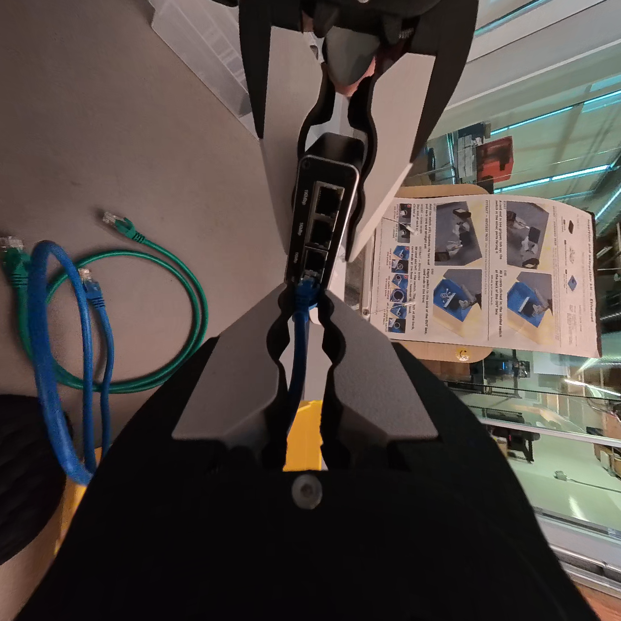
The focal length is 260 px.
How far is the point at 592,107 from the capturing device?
3102 mm

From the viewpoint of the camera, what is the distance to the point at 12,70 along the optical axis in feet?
0.695

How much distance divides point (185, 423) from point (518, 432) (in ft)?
21.144

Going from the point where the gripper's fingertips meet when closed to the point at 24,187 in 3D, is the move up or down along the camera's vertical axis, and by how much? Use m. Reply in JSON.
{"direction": "up", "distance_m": 0.091}

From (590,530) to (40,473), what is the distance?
463.3 centimetres

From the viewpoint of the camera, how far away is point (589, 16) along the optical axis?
2.158 m

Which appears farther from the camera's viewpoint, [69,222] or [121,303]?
[121,303]

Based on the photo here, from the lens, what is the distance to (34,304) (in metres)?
0.123

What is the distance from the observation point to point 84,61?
0.823 feet

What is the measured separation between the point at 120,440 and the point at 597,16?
3.997 metres

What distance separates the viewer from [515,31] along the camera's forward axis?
2.363 metres

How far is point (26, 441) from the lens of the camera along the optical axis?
20.3 centimetres

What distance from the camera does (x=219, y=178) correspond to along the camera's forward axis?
1.250 feet

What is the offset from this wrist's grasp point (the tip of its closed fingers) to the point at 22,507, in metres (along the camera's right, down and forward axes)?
(-0.220, 0.164, 0.047)

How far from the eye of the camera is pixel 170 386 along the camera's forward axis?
0.255 ft

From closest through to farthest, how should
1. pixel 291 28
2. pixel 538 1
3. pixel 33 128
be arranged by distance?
pixel 291 28
pixel 33 128
pixel 538 1

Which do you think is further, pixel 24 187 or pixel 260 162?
pixel 260 162

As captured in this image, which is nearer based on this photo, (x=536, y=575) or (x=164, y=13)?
(x=536, y=575)

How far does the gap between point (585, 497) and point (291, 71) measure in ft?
17.494

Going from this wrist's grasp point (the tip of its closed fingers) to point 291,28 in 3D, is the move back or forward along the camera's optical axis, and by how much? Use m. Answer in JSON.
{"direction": "back", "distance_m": 0.045}

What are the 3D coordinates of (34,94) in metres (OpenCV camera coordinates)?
(-0.236, -0.184, 0.222)

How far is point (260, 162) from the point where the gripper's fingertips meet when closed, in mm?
397

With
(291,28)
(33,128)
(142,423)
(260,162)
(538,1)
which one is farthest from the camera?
(538,1)

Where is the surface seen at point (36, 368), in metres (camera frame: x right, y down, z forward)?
(-0.118, 0.025, 0.113)

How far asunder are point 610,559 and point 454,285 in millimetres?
4283

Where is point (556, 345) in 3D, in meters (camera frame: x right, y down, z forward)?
(0.422, 0.060, 0.446)

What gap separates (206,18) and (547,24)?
12.162 feet
